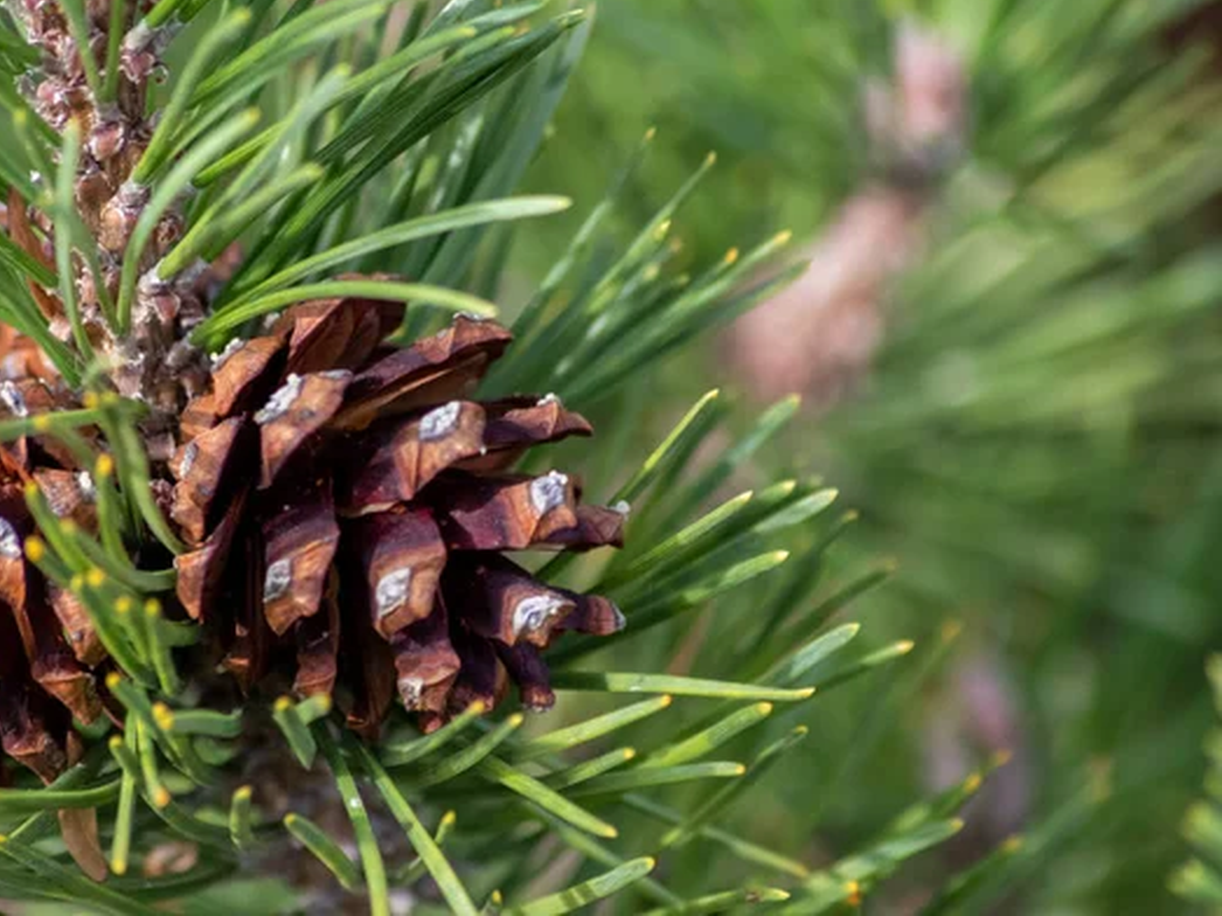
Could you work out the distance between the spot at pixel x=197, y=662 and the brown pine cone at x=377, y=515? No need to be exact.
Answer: 3 centimeters.
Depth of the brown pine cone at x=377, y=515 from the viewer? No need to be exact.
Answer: 23 centimeters.
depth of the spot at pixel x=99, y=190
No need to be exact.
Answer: 24 centimeters.
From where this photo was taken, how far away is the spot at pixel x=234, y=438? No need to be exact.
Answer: 23 centimeters.
